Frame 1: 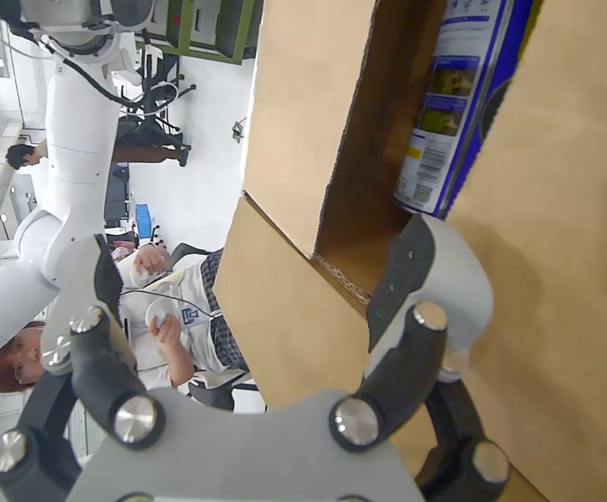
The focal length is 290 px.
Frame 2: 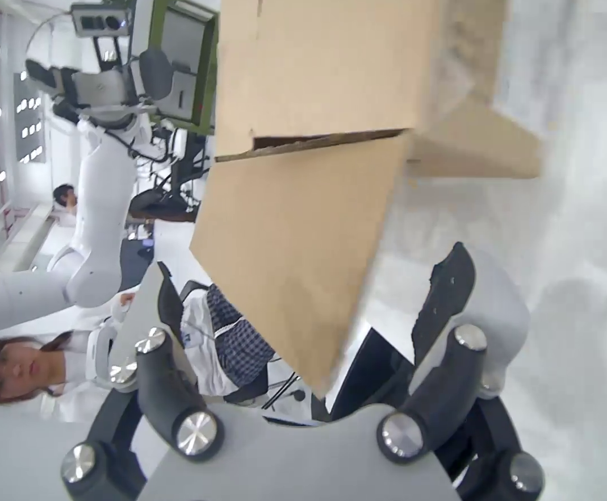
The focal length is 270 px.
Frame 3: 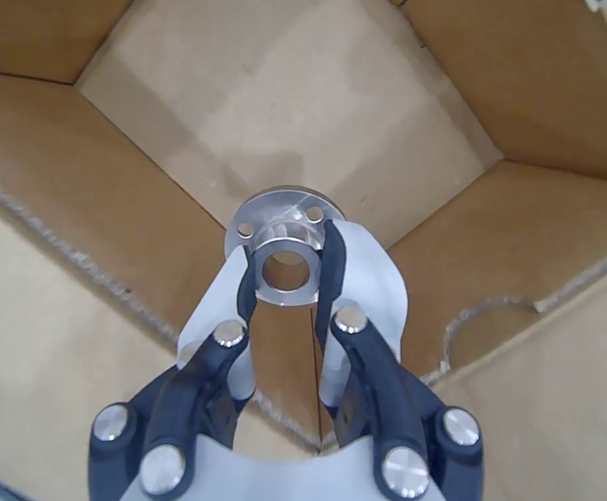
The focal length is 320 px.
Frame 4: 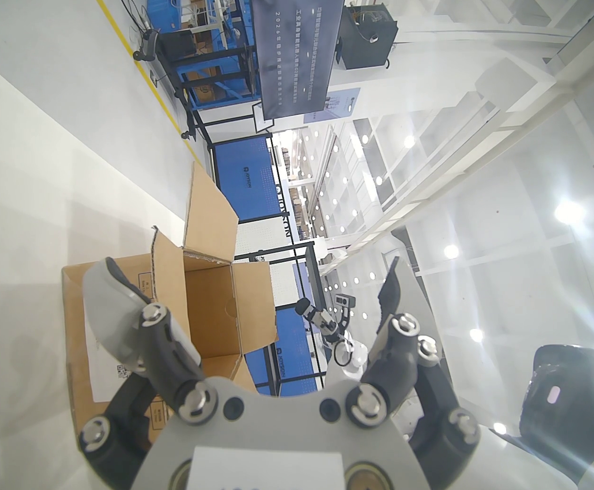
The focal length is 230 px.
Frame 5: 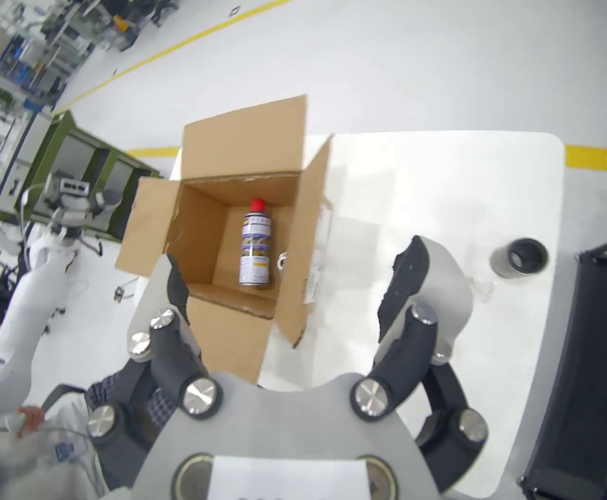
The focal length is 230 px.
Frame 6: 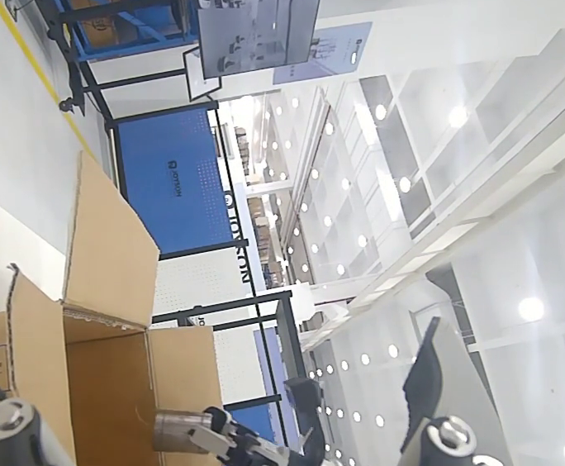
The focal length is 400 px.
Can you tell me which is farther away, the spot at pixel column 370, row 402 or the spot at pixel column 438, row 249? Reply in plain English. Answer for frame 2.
In terms of distance to the camera, between the spot at pixel column 370, row 402 and the spot at pixel column 438, row 249 the larger belongs to the spot at pixel column 370, row 402.
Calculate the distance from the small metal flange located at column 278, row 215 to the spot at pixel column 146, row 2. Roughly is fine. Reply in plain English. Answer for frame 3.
The spot at pixel column 146, row 2 lies at a distance from the small metal flange located at column 278, row 215 of about 226 millimeters.
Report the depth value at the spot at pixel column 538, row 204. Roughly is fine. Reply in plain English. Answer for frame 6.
The spot at pixel column 538, row 204 appears at a camera distance of 4807 millimeters.
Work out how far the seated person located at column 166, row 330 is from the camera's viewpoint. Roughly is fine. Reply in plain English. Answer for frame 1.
The z-distance from the camera to the seated person located at column 166, row 330 is 907 millimeters.
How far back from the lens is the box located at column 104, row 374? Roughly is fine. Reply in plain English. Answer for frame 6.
Relative to the camera, the box located at column 104, row 374 sits at a depth of 512 millimeters.
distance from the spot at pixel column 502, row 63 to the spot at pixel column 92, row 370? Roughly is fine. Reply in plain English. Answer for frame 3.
The straight-line distance between the spot at pixel column 502, row 63 and the spot at pixel column 92, row 370 is 276 millimeters.
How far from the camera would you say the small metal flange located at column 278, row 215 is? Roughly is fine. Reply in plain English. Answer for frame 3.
Looking through the camera, the small metal flange located at column 278, row 215 is about 130 millimeters away.
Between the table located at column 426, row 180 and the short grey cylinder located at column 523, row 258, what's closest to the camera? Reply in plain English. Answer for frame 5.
Comparing the table located at column 426, row 180 with the short grey cylinder located at column 523, row 258, the nearer to the camera is the short grey cylinder.
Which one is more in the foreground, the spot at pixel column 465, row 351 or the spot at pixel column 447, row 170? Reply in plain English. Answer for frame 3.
For the spot at pixel column 465, row 351 versus the spot at pixel column 447, row 170, closer to the camera is the spot at pixel column 465, row 351.
